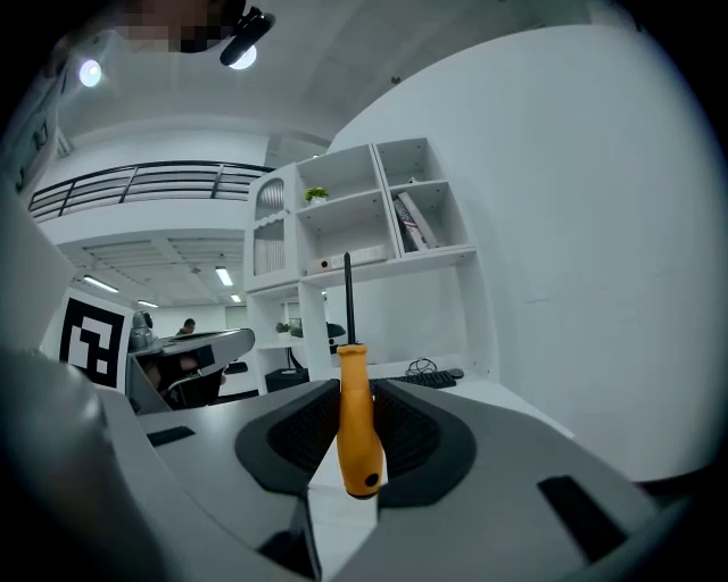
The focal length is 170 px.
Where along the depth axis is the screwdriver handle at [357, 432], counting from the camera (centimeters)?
9.0 cm
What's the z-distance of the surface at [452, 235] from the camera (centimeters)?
66.0 cm
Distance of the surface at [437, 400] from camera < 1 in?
No
